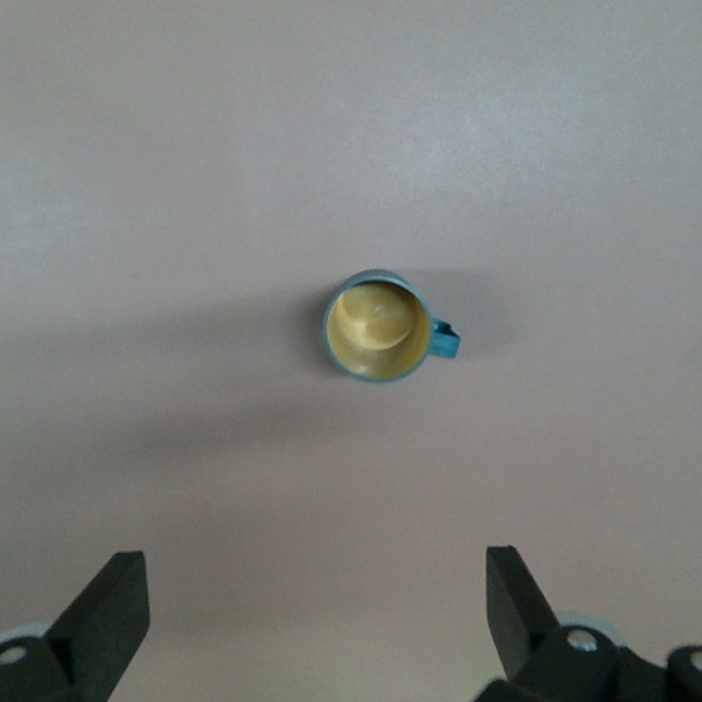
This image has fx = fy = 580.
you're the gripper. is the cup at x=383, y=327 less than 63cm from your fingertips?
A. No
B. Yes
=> B.
